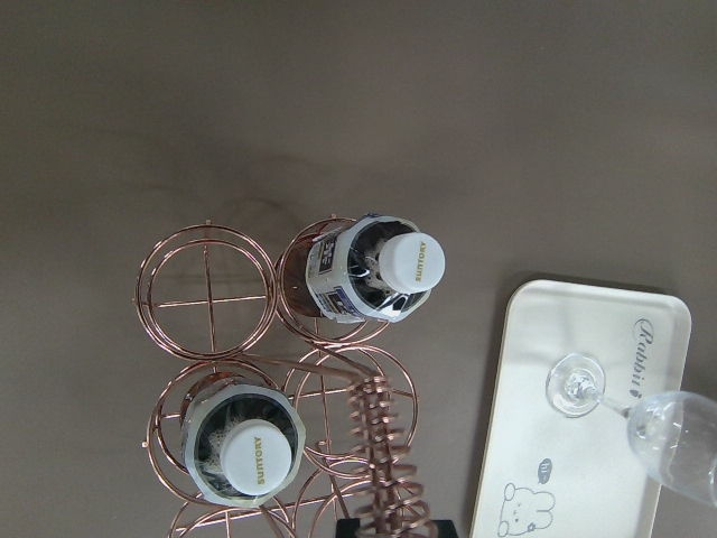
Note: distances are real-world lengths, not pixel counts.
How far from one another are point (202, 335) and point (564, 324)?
14.57 inches

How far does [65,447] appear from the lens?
46.1cm

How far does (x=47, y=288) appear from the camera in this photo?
1.463 ft

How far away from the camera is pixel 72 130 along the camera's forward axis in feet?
1.44

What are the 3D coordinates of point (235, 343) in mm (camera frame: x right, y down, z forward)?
(-115, 66, 485)

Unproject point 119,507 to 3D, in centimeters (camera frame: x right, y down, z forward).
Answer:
(-22.0, 21.5, 47.6)

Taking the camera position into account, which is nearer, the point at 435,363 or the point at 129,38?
the point at 129,38

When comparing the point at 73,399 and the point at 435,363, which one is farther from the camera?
the point at 435,363

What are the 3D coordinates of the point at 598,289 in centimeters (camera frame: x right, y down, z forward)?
(25.7, 1.9, 55.8)

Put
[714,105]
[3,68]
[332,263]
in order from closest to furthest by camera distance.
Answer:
[332,263], [3,68], [714,105]

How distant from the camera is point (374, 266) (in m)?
0.30

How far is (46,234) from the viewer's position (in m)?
0.44

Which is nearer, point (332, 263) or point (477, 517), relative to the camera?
point (332, 263)

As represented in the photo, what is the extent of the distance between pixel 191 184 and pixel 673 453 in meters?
0.45

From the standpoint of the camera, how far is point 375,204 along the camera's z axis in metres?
0.50

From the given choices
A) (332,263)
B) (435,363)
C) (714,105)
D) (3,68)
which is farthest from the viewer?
(714,105)

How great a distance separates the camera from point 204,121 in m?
0.46

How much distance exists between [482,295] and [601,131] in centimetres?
21.3

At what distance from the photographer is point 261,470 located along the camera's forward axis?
11.06 inches

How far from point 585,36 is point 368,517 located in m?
0.50

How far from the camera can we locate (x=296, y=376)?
0.50 m

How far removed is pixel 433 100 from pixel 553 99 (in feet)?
0.43

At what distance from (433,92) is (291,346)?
279mm
